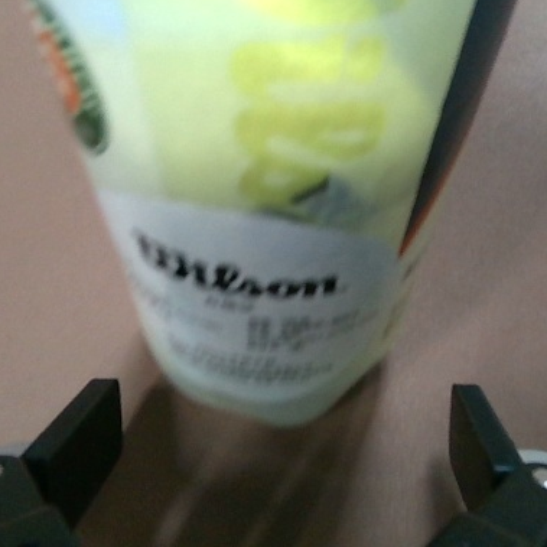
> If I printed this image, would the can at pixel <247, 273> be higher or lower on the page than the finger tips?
Higher.
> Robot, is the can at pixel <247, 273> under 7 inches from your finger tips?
Yes.
